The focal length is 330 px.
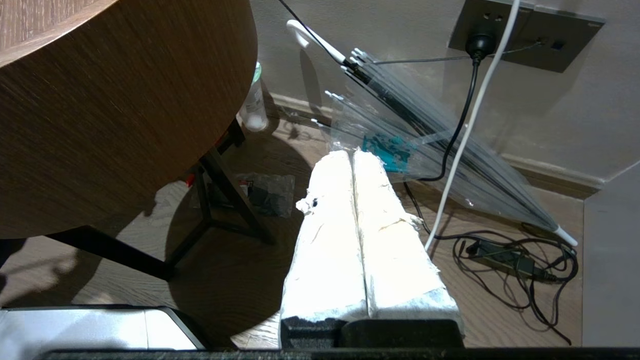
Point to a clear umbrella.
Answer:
(428, 128)

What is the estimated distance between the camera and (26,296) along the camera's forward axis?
0.69 m

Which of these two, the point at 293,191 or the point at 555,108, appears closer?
the point at 555,108

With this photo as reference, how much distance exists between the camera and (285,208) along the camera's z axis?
0.76m

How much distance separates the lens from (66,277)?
2.306ft

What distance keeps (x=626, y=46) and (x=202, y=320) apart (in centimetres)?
82.2

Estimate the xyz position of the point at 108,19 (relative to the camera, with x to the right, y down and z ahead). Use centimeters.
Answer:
(-11.0, -8.4, 17.1)

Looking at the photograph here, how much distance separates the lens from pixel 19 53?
0.520 ft

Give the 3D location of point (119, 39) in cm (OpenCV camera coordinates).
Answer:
(-11.2, -7.8, 18.3)

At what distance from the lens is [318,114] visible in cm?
81.9

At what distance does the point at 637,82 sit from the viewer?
1.544 ft

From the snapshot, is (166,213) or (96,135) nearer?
(96,135)

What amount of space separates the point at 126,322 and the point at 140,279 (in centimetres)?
29.6

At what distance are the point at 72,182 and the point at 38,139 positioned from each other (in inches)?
1.97

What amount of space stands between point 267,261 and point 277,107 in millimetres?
395

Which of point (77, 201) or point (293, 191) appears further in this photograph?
point (293, 191)

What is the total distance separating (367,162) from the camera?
111 millimetres

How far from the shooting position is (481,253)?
2.207ft
